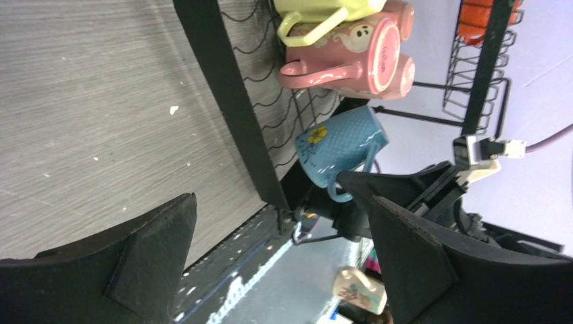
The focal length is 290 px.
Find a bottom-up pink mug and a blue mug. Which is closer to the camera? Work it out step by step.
Bottom-up pink mug: pixel (399, 88), depth ~ 45.3 cm
Blue mug: pixel (339, 144), depth ~ 36.2 cm
Depths: 36.2 < 45.3
Answer: blue mug
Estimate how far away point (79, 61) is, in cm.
21.2
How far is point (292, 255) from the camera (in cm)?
58.7
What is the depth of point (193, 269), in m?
0.364
